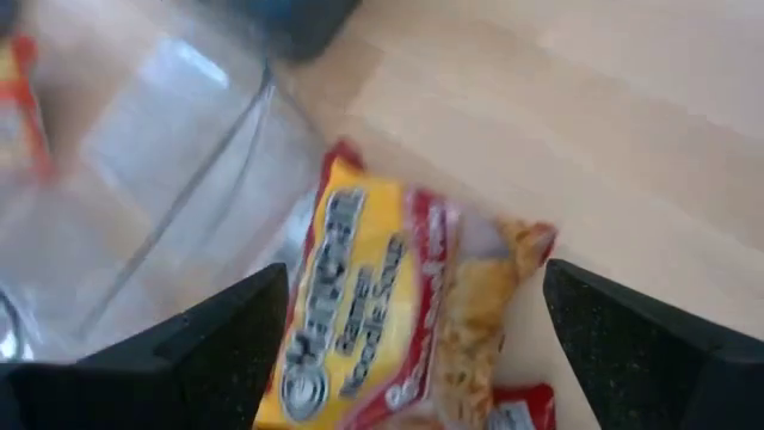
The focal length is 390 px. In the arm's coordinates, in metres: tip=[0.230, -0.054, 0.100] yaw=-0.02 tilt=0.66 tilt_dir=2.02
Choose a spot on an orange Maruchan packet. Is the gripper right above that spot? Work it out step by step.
Orange Maruchan packet: at (370, 315)
Going straight down, the gripper lands at: (450, 285)
Offset right in the picture ≈ -0.031 m
Offset up in the picture ≈ -0.012 m
Picture right, in the arm's axes = (cos(yaw), sin(yaw)) = (cos(-0.02), sin(-0.02)) = (1.000, -0.020)
Picture up, in the arm's axes = (-sin(yaw), cos(yaw)) = (0.020, 1.000)
Move = offset right · picture right + offset up · picture up = -0.031 · (1.000, -0.020) + (-0.012) · (0.020, 1.000) = (-0.031, -0.011) m
New position = tip + move = (0.230, -0.054) + (-0.031, -0.011) = (0.199, -0.065) m
Distance to move = √((-0.031)² + (-0.011)²) = 0.033 m
Lined up (within 0.02 m)? 0.033 ≥ 0.02, so no
